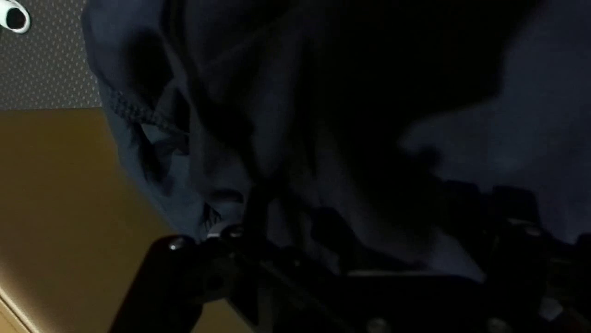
How far do you reckon pixel (121, 225) is from pixel (119, 293) in cm? No need to be exact.
8

How far do you reckon pixel (45, 151) is from pixel (6, 179) in cm? No need to be exact.
6

How far do you reckon pixel (10, 200) is from pixel (42, 20) in cm? No need to be exact.
119

Which is nearer to the camera, would you say: pixel (10, 200) or pixel (42, 20)?
pixel (10, 200)

How far is pixel (130, 190) from me, looking through this camera in cm? No need to be exact.
40

Compare the depth of pixel (119, 293) and pixel (45, 151); which is closer to the camera?
pixel (119, 293)

